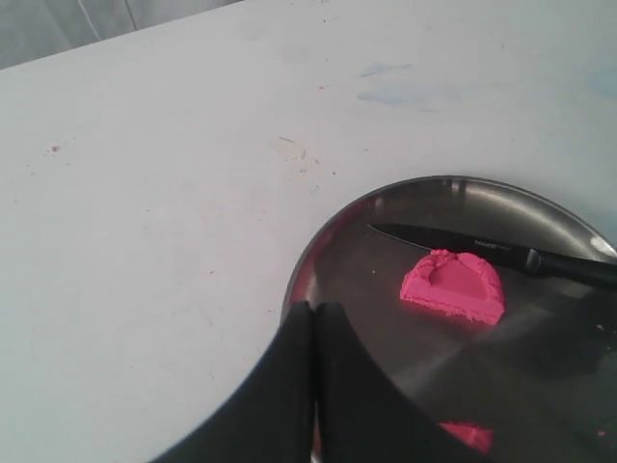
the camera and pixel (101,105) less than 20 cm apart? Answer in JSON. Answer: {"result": false}
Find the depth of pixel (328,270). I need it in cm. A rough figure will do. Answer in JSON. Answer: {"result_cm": 36}
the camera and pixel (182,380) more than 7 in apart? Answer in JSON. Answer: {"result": true}
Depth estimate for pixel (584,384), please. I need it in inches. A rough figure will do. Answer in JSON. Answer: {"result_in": 12}
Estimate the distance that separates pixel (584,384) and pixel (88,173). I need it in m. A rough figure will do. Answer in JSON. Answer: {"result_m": 0.42}
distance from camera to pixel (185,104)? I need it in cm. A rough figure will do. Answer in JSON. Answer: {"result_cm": 48}
